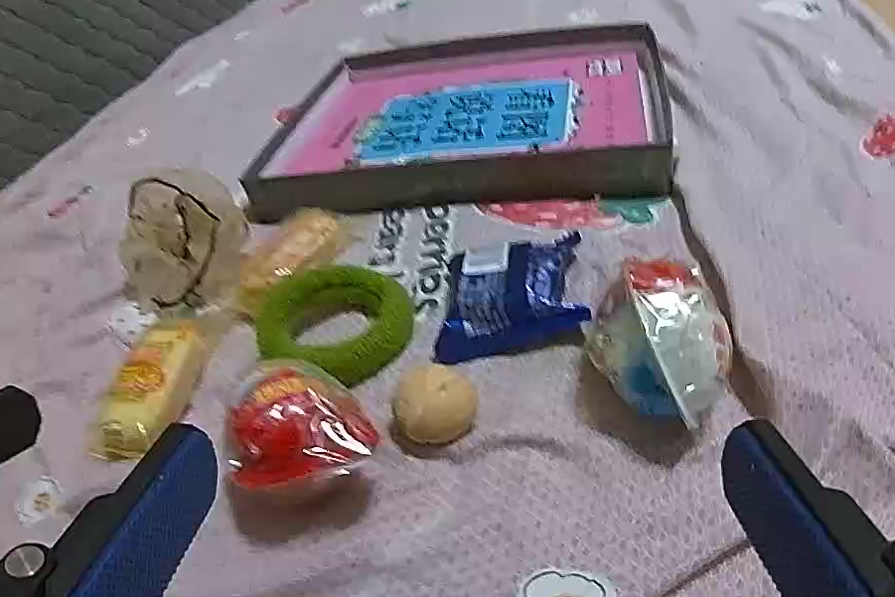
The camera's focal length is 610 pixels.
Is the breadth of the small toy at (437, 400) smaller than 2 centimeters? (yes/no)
No.
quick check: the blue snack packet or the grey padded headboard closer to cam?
The blue snack packet.
